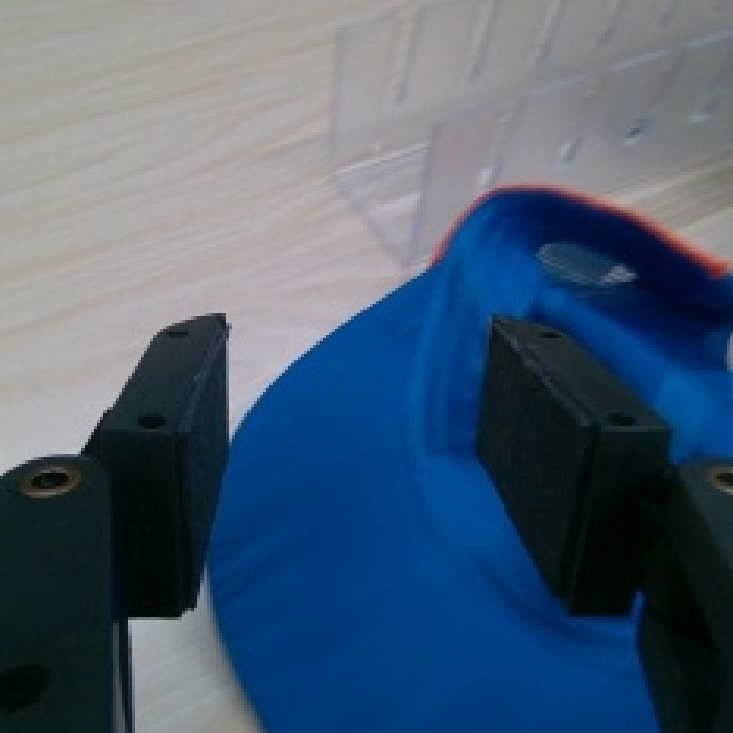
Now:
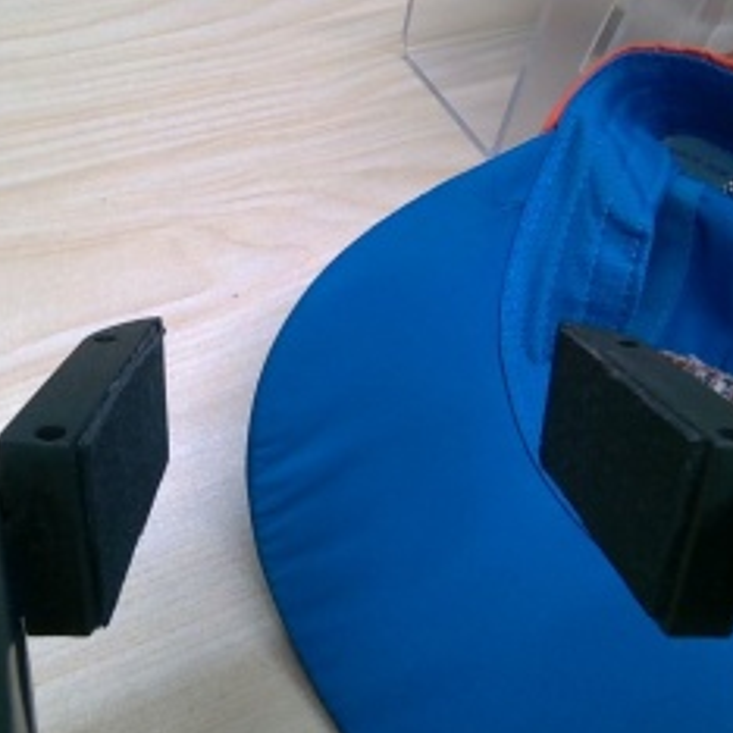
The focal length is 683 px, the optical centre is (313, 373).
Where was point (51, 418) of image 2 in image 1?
on the gripper
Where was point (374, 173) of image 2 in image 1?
[309, 290]
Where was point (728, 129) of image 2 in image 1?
[591, 240]
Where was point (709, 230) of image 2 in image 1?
[569, 335]
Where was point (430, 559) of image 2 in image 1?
[357, 624]
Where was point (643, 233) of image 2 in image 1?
hidden
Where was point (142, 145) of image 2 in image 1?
[114, 283]
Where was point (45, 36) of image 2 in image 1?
[27, 189]
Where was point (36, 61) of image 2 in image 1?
[21, 213]
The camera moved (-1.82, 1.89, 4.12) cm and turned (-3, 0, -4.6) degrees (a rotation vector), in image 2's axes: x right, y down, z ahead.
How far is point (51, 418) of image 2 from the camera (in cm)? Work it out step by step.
In image 1: it moves with the camera, so can't triangulate
Estimated depth ≈ 7.7 cm
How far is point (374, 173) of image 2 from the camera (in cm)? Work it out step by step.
In image 1: (309, 290)
Lens distortion: small
With the camera's turn undone = (309, 290) rotated by (3, 0, 4.6) degrees = (317, 253)
Disparity in y = 253 - 173 = 80 px
Pixels from centre = 253 - 373 = -120 px
Depth = (focal length × move down - pixels from centre × move ahead) / disparity = (683 × 1.89 - (-120) × 4.12) / 80 = (1290.87 - (-494.4)) / 80 = 1785.27 / 80 = 22.3 cm
